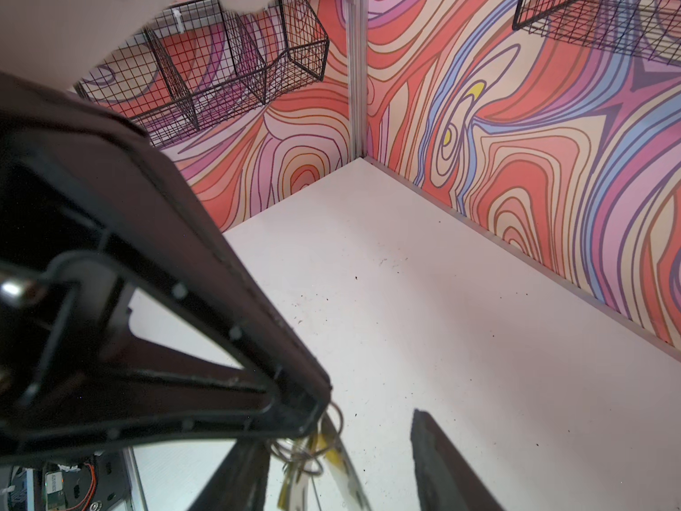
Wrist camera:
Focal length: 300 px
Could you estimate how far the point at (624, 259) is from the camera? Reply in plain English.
From the viewpoint of this photo, the point at (624, 259) is 49.3 centimetres away.

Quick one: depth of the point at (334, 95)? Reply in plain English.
In camera coordinates, the point at (334, 95) has a depth of 76.2 centimetres.

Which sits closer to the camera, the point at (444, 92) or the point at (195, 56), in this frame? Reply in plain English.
Weighing the point at (444, 92) against the point at (195, 56) for camera distance, the nearer is the point at (195, 56).

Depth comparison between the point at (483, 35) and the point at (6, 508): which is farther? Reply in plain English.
When the point at (483, 35) and the point at (6, 508) are compared by camera distance, the farther is the point at (483, 35).

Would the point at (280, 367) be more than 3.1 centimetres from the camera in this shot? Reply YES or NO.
YES.

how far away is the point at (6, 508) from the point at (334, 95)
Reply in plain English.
In the real scene, the point at (334, 95) and the point at (6, 508) are separated by 89.3 centimetres, point to point.

